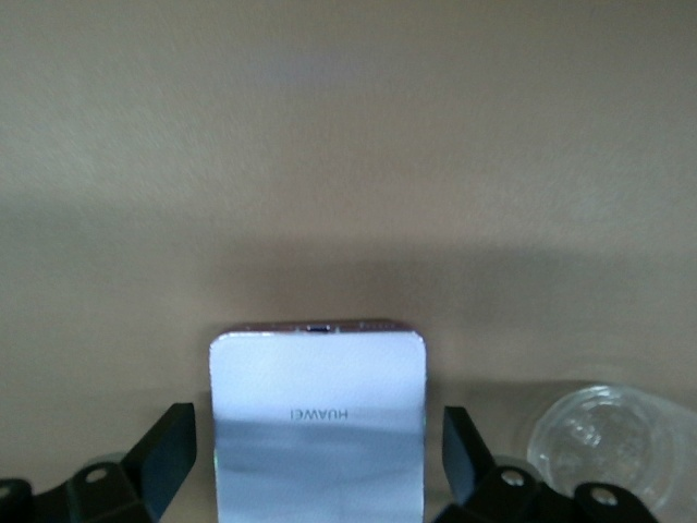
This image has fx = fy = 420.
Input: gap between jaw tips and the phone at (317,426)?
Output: Close to 0.9 in.
